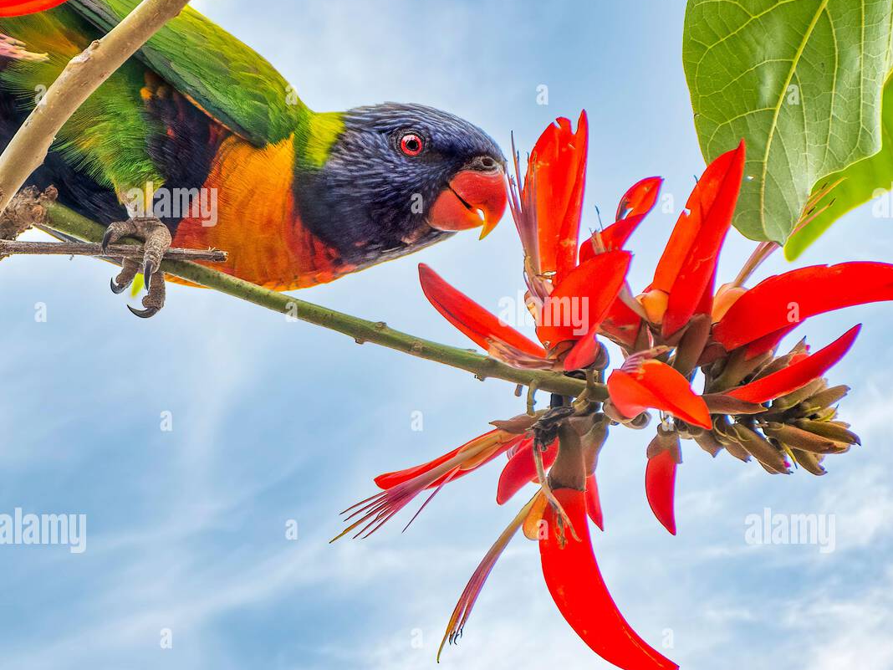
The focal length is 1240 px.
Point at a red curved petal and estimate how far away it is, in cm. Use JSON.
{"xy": [815, 297], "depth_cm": 31.0}
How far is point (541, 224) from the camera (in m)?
0.34
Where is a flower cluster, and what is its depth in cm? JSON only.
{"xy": [645, 373], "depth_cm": 29.8}
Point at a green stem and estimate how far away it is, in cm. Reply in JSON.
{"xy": [339, 320], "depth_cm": 29.4}
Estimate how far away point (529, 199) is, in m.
0.34
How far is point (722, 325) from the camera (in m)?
0.33
